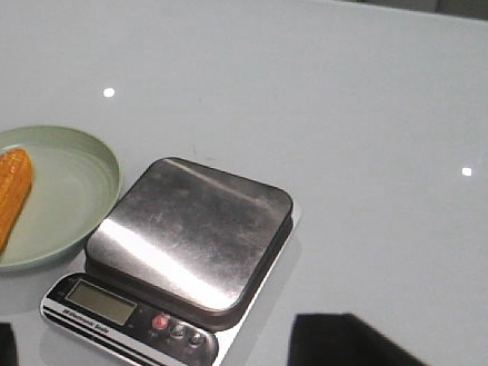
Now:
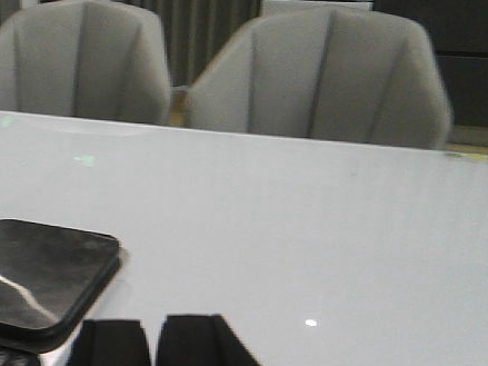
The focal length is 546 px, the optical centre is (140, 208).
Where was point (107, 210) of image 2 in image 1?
[272, 133]
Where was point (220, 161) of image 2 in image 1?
[407, 63]
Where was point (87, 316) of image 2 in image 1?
[259, 289]
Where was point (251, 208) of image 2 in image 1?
[442, 140]
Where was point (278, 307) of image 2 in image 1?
[463, 288]
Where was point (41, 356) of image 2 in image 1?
[218, 335]
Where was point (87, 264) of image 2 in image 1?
[259, 229]
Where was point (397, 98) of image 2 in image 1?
out of view
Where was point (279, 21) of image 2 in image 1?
out of view
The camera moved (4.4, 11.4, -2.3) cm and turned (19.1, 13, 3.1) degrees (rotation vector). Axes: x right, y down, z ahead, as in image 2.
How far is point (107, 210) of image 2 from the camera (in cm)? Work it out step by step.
In image 1: (272, 133)
Lens distortion: small
With the camera's turn undone = (272, 133) rotated by (-19.1, -13, -3.1) degrees = (146, 314)
Disparity in y = 314 - 210 = 104 px
Pixels from centre = 314 - 208 = 106 px
Depth = (focal length · move down - pixels from centre · move ahead) / disparity = (546 · 11.4 - 106 · (-2.3)) / 104 = (6224.4 - (-243.8)) / 104 = 6468.2 / 104 = 62.2 cm
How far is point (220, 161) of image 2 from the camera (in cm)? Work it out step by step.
In image 1: (407, 63)
Lens distortion: small
With the camera's turn undone = (407, 63) rotated by (-19.1, -13, -3.1) degrees = (257, 243)
Disparity in y = 243 - 161 = 82 px
Pixels from centre = 243 - 208 = 35 px
Depth = (focal length · move down - pixels from centre · move ahead) / disparity = (546 · 11.4 - 35 · (-2.3)) / 82 = (6224.4 - (-80.5)) / 82 = 6304.9 / 82 = 76.9 cm
